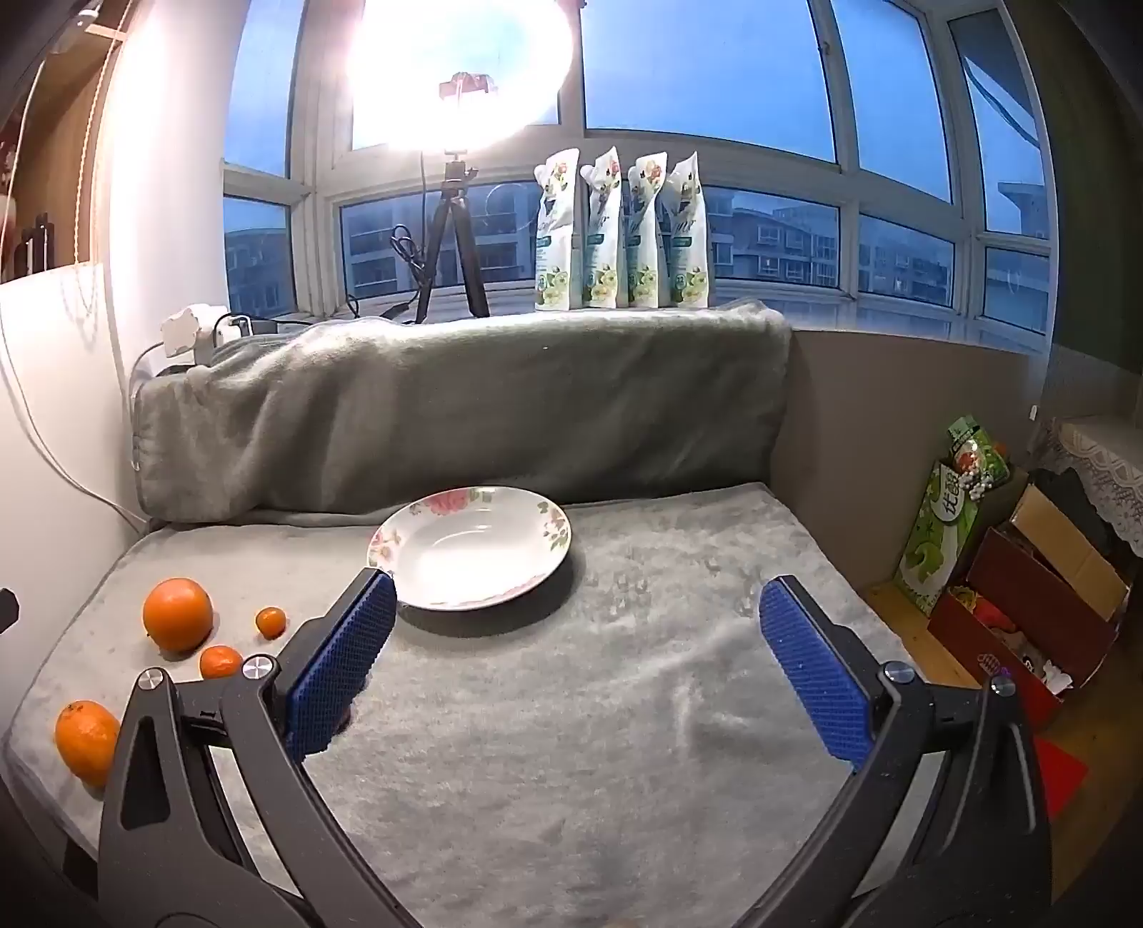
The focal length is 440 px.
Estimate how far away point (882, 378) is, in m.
0.463
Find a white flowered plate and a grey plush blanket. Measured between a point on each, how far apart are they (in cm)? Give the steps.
White flowered plate: pixel (473, 546), depth ~ 39.4 cm
Grey plush blanket: pixel (363, 417), depth ~ 40.6 cm
Gap across the image ~ 17.1 cm
Depth gap = 40.6 - 39.4 = 1.2 cm
Distance = sqrt(gap across the image**2 + depth gap**2) = sqrt(17.1**2 + 1.2**2) = 17.1 cm
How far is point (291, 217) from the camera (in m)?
0.876
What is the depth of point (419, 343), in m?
0.394
